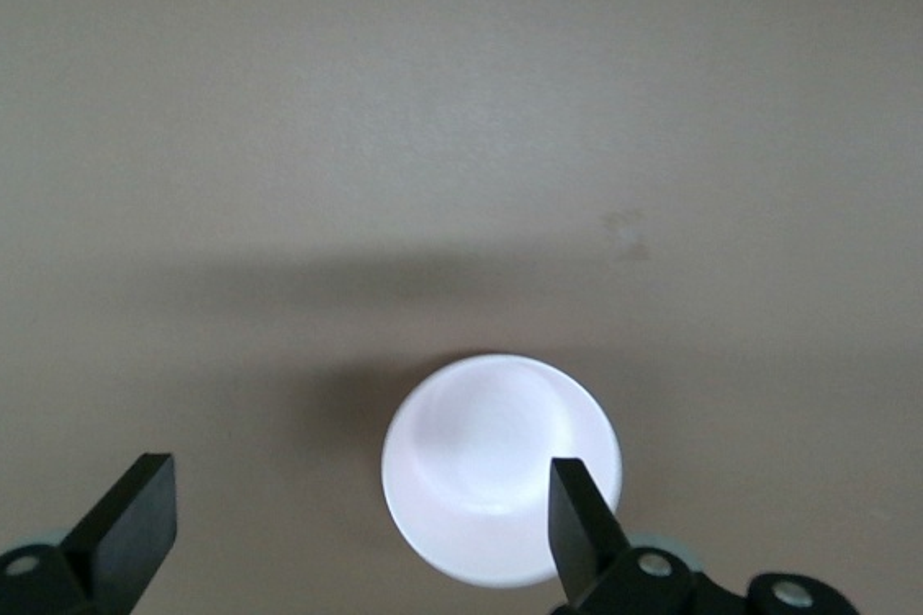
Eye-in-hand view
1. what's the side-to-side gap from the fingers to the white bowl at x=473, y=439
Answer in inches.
It's 1.9 inches right.
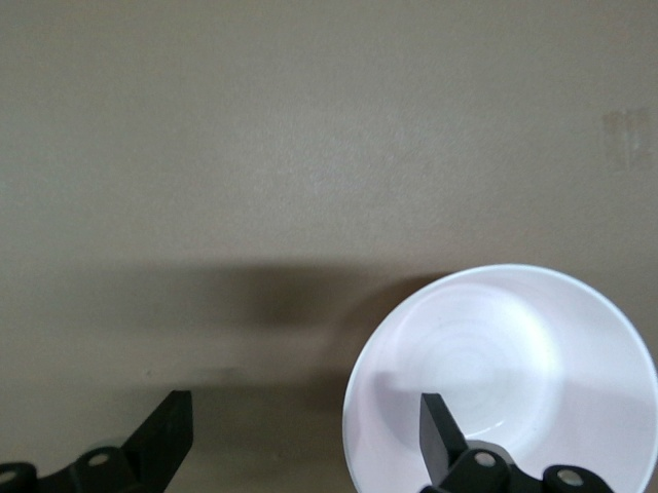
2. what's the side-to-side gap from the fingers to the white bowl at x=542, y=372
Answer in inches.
It's 4.3 inches right.
